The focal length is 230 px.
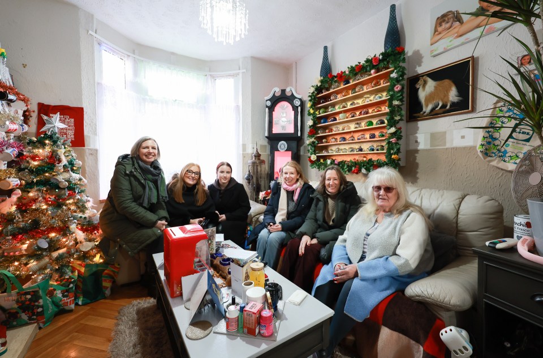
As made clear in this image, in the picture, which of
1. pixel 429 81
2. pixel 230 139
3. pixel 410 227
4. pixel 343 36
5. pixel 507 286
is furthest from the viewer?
pixel 230 139

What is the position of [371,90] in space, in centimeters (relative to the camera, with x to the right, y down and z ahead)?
(108, -96, 250)

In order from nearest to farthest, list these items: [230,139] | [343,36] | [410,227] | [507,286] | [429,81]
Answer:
[507,286]
[410,227]
[429,81]
[343,36]
[230,139]

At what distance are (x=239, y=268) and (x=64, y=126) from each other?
218cm

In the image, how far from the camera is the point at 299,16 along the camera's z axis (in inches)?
103

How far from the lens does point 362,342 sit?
135 cm

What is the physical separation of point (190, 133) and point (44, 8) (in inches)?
75.3

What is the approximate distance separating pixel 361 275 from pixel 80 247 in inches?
87.3

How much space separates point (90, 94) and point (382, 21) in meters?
3.35

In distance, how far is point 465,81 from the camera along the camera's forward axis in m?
1.91

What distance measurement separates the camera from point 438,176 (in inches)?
84.4

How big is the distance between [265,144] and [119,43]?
2.37 metres

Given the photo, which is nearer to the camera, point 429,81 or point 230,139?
point 429,81

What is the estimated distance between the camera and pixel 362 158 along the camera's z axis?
2.66 m

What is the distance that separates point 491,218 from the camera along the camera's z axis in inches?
56.8

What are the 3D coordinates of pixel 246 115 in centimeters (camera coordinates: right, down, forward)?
(-41, -102, 375)

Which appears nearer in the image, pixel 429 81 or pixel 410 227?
pixel 410 227

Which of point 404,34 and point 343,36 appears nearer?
point 404,34

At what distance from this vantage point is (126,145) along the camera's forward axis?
3076 millimetres

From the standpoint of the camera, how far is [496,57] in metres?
1.75

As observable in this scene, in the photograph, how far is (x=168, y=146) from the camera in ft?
11.2

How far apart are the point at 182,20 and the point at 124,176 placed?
1948mm

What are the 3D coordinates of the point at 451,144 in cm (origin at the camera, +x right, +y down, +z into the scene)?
(158, -31, 203)
